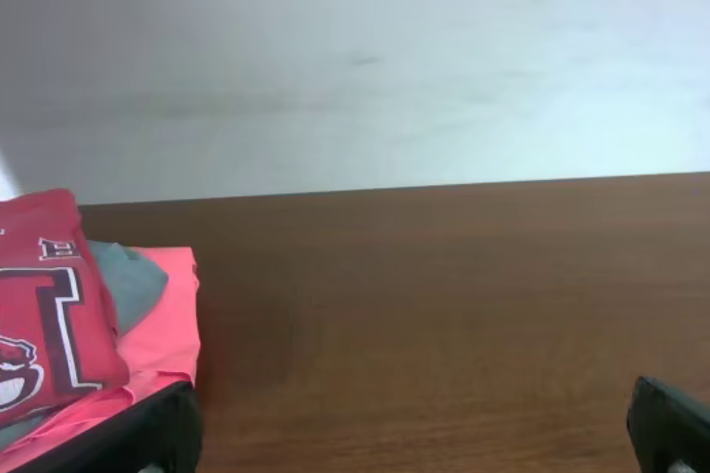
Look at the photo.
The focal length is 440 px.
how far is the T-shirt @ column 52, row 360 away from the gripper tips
approximately 19.9 cm
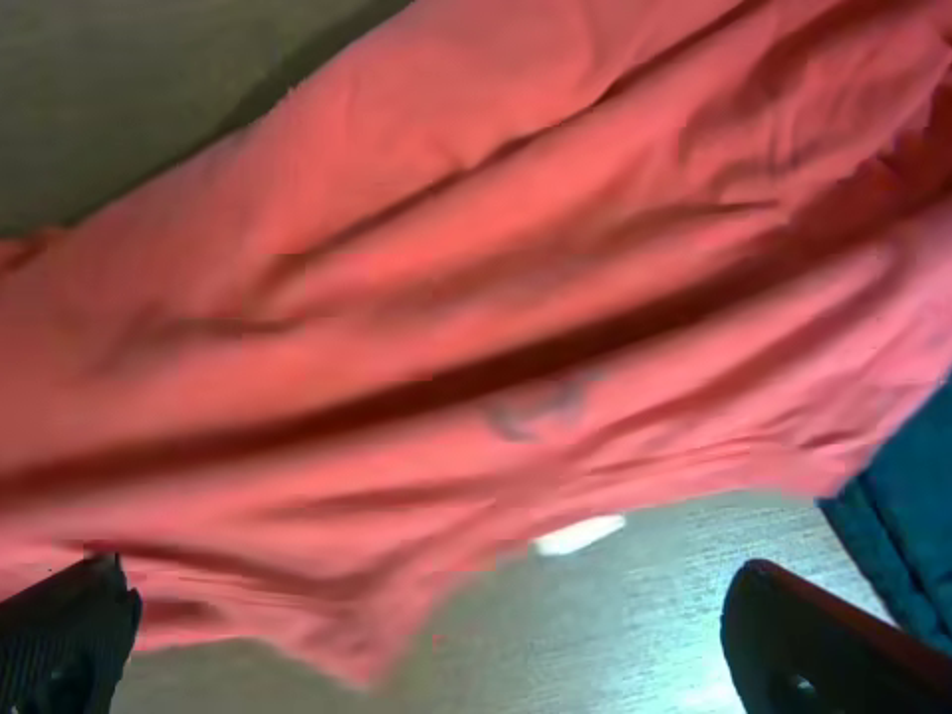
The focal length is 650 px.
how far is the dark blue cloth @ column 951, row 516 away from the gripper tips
approximately 30.2 cm
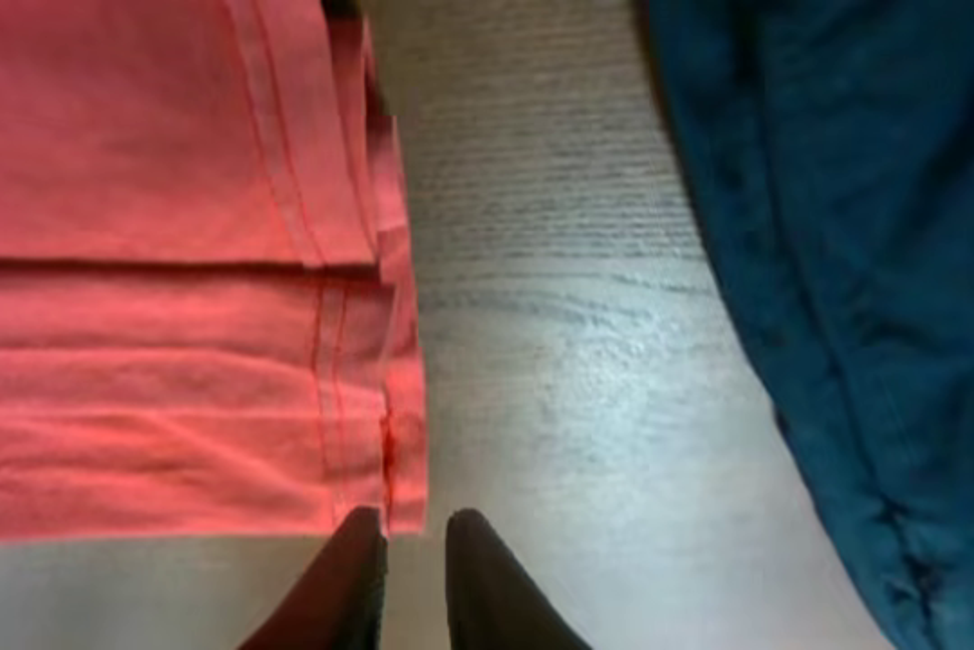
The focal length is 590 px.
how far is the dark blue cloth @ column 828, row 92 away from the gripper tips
approximately 13.1 cm
